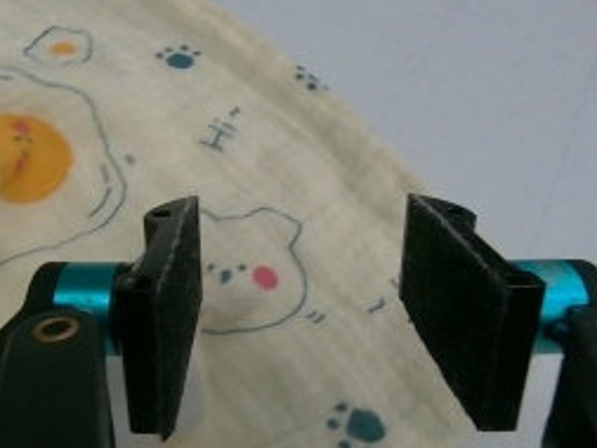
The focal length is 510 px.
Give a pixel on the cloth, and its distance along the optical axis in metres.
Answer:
[22, 159], 0.165 metres

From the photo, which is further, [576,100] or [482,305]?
[576,100]

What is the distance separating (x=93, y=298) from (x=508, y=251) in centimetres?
15.4

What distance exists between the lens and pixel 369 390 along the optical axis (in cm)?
15.1

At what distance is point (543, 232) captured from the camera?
0.643 ft

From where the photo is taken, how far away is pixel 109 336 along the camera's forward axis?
2.83 inches

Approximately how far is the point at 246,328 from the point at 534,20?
0.227 meters

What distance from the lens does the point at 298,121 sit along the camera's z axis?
0.204 metres

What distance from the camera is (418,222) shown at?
0.108 meters

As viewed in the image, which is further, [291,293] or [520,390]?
[291,293]

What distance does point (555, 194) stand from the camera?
0.208 m

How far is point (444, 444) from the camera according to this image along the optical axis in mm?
147

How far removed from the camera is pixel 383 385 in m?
0.152

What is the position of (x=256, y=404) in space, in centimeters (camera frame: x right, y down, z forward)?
(-1.2, 5.0, 14.2)

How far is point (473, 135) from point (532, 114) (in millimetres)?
35

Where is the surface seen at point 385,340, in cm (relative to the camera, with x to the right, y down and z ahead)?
(2.6, 3.6, 16.0)

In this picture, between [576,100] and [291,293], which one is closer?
[291,293]

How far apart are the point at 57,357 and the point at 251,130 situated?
0.483 ft
